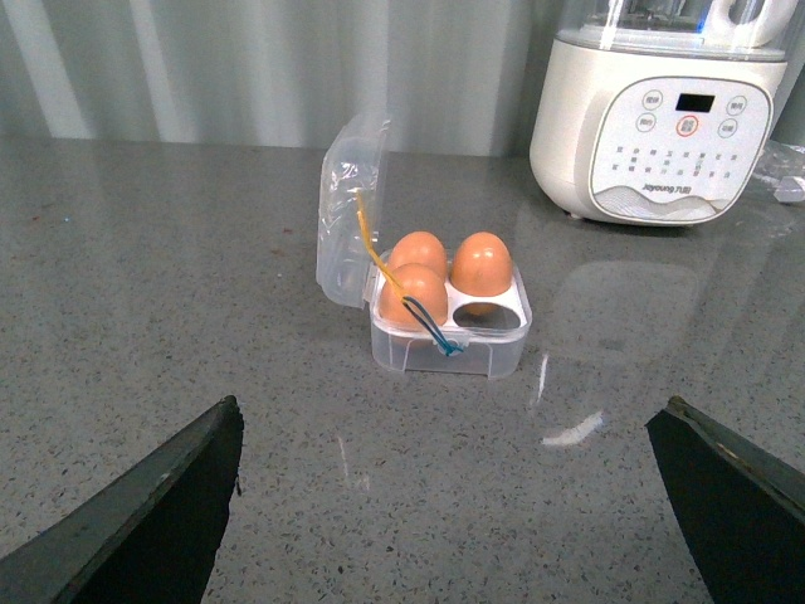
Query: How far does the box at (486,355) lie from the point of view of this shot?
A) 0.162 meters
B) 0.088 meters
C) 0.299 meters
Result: C)
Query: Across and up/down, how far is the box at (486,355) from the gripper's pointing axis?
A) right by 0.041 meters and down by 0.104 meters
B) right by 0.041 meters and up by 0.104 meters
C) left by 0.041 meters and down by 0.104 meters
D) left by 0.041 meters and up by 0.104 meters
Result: A)
